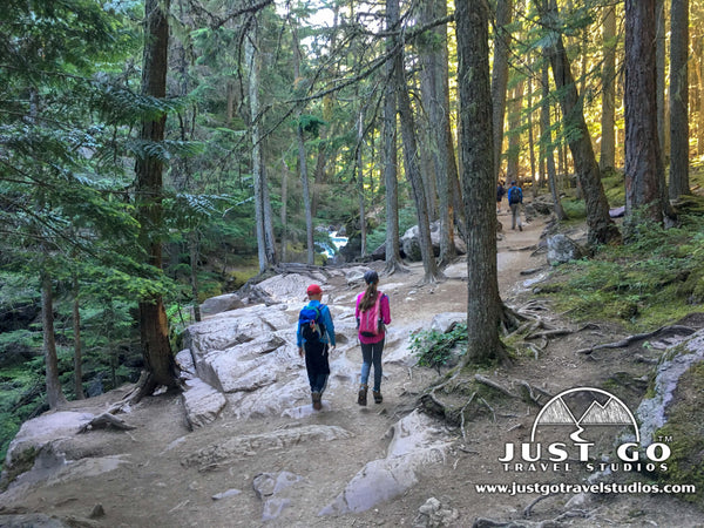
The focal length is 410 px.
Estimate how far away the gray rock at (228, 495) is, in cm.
484.8
